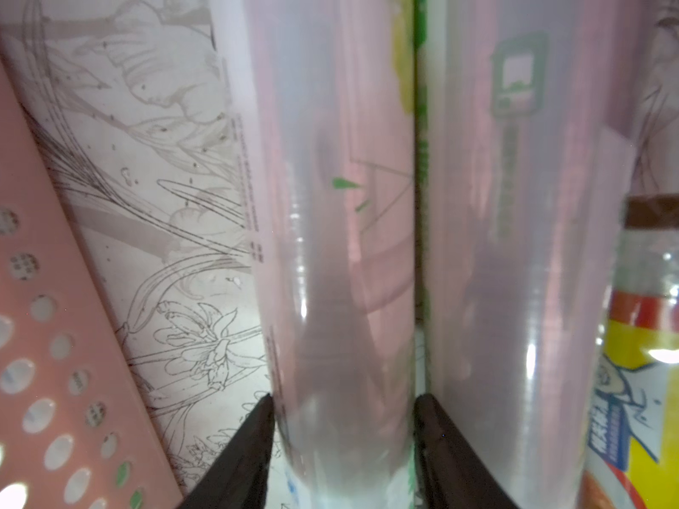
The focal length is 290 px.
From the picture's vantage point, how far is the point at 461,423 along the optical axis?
0.085m

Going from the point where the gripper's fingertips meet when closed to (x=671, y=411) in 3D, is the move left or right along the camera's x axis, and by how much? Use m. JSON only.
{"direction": "right", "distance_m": 0.089}

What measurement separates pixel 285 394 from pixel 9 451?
83 mm

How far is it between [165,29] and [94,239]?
0.080m

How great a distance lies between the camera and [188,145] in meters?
0.105

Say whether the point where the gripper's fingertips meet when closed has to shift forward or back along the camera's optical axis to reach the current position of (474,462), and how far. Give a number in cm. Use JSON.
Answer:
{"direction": "back", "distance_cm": 3.0}

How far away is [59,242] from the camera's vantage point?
0.110 metres

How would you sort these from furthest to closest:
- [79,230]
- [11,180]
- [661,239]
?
[79,230] > [11,180] > [661,239]

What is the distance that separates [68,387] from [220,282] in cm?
6.1

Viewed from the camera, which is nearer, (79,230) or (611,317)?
(611,317)

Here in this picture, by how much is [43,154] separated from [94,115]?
0.027 m

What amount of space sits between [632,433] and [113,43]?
0.668ft

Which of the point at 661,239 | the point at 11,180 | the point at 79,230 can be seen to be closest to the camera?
the point at 661,239

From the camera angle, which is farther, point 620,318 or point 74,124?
point 74,124

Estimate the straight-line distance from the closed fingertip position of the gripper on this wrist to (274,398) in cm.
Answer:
2.5

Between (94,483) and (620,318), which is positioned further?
(94,483)

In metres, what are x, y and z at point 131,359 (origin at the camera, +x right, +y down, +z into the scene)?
(-0.095, 0.045, 0.135)

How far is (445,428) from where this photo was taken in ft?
0.252

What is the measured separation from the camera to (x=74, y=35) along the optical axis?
9.7 centimetres

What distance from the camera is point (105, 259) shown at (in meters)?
0.121

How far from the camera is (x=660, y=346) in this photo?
0.075m

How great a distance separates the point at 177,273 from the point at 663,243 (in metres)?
0.157

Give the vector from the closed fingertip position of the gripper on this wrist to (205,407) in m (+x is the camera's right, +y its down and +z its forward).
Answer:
(-0.067, 0.019, 0.044)

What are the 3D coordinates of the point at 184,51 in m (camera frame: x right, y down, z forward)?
(-0.052, -0.064, 0.096)

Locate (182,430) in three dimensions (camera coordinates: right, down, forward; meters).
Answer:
(-0.078, 0.082, 0.145)

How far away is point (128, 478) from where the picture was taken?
0.409 feet

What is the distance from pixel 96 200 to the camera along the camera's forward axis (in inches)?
4.48
